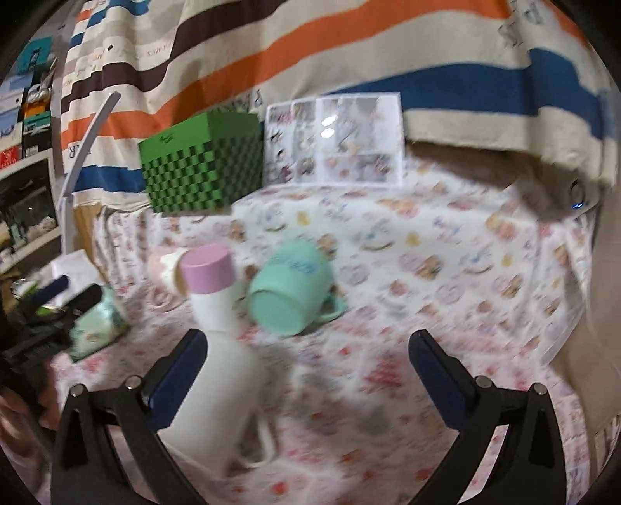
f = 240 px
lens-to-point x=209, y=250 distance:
268 mm
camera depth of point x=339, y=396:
203 mm
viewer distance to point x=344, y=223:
274 mm
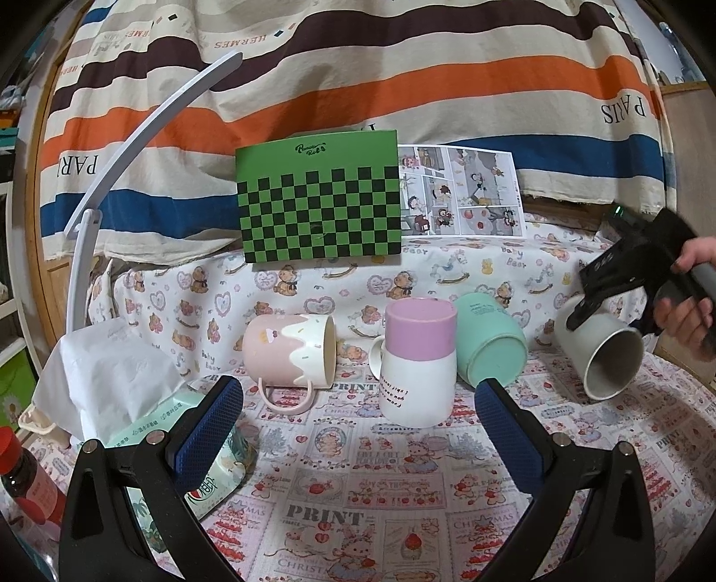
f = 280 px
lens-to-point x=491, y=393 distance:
92 mm
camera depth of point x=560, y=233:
383 mm
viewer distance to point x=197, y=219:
331 mm
